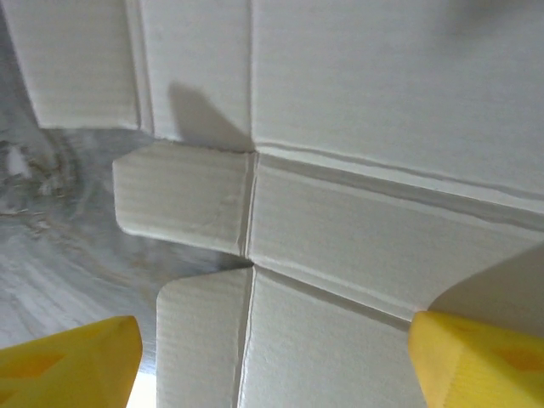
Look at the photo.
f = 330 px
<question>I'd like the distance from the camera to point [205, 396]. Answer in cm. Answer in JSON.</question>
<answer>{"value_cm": 13.9}</answer>
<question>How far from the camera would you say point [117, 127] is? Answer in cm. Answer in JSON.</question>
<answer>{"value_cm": 12.8}</answer>
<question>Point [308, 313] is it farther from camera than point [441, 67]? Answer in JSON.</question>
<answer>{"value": true}</answer>
